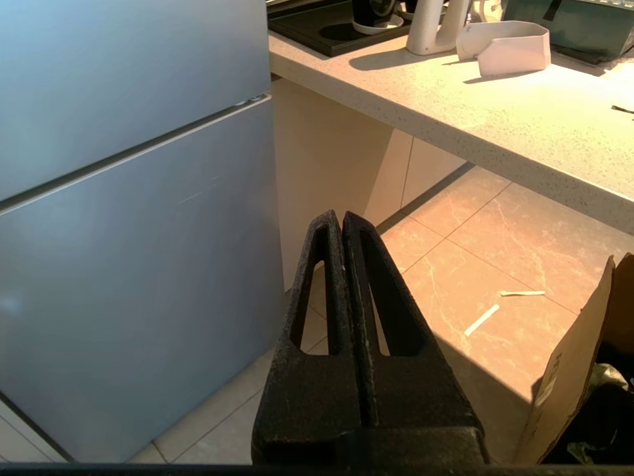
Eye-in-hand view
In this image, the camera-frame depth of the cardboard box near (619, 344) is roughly 1213 millimeters.
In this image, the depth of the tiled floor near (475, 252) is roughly 1672 millimeters.
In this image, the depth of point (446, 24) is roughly 780 millimeters.
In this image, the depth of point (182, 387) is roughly 1081 millimeters.
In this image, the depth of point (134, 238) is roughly 738 millimeters.
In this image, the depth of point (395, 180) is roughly 1529 millimeters.
